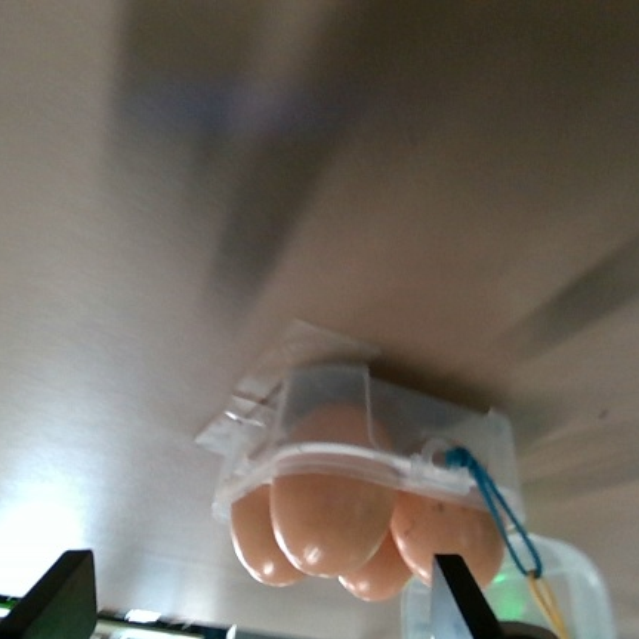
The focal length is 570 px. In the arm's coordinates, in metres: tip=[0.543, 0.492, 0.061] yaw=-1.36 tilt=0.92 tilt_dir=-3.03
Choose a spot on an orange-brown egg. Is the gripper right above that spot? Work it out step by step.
Orange-brown egg: pixel (383, 576)
Where the gripper would land: (287, 442)
Gap right in the picture ~ 0.040 m
Gap up in the picture ~ -0.066 m
Picture right, in the arm's axes = (cos(yaw), sin(yaw)) = (cos(-1.36), sin(-1.36)) = (0.209, -0.978)
Picture up, in the arm's axes = (-sin(yaw), cos(yaw)) = (0.978, 0.209)
Move = gap right * picture right + gap up * picture up = 0.040 * (0.209, -0.978) + (-0.066) * (0.978, 0.209) = (-0.056, -0.053) m
Target = tip + move = (0.543, 0.492) + (-0.056, -0.053) = (0.487, 0.439) m
Length of the move = sqrt((-0.056)**2 + (-0.053)**2) = 0.077 m
Lined up (within 0.02 m)? 0.077 >= 0.02, so no
